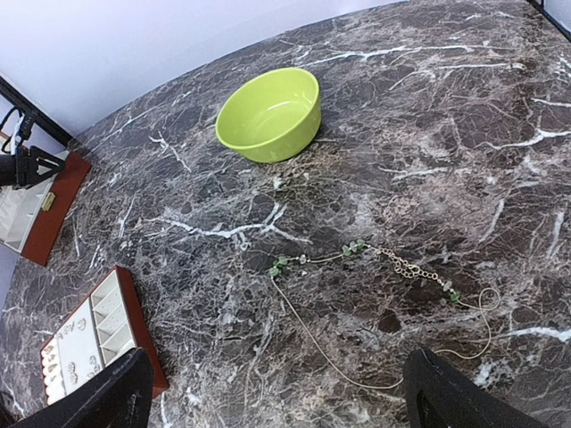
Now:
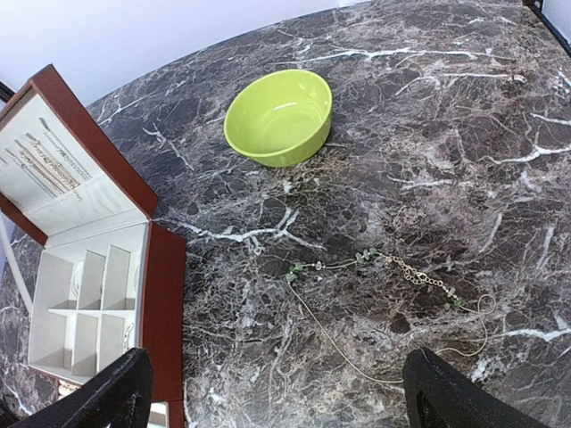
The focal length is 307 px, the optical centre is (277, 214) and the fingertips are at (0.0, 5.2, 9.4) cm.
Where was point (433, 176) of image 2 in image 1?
[427, 164]
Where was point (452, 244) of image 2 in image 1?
[449, 234]
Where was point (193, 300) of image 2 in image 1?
[178, 296]
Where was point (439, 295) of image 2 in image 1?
[434, 289]
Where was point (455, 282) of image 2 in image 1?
[452, 274]
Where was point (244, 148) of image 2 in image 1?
[233, 143]
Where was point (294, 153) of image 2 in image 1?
[283, 148]
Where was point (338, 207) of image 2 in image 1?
[326, 200]
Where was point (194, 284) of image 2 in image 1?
[180, 281]
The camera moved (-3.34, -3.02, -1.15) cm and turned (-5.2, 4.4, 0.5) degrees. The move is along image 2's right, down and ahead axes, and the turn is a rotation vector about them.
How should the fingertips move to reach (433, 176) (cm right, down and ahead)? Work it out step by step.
In image 1: (427, 164)
Lens distortion: noticeable, but triangulation still works here
Corrected for the turn = (427, 164) rotated by (5.2, -4.4, -0.5) degrees = (401, 136)
Parallax in y = 136 − 176 = -40 px
Pixels from centre = 136 − 214 = -78 px
Depth = (focal length × move down − pixels from centre × move ahead) / parallax = (307 × (-3.02) − (-78) × (-1.15)) / (-40) = (-927.14 − 89.7) / (-40) = -1016.84 / (-40) = 25.4 cm
Right of the camera ≈ 14.2 cm
Down from the camera ≈ -3.6 cm
Offset = (right, down, depth) − fingertips = (14.2, -3.6, 25.4) − (0.0, 5.2, 9.4) = (14.2, -8.8, 16.0) cm
Between the fingers? no
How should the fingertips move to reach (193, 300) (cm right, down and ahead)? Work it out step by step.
In image 1: (178, 296)
Lens distortion: small
Corrected for the turn = (178, 296) rotated by (5.2, -4.4, -0.5) degrees = (154, 270)
Parallax in x = 154 − 193 = -39 px
Pixels from centre = 154 − 277 = -123 px
Depth = (focal length × move right − pixels from centre × move ahead) / parallax = (307 × (-3.34) − (-123) × (-1.15)) / (-39) = (-1025.38 − 141.45) / (-39) = -1166.83 / (-39) = 29.9 cm
Right of the camera ≈ -8.7 cm
Down from the camera ≈ 8.8 cm
Offset = (right, down, depth) − fingertips = (-8.7, 8.8, 29.9) − (0.0, 5.2, 9.4) = (-8.7, 3.6, 20.5) cm
Between the fingers? no
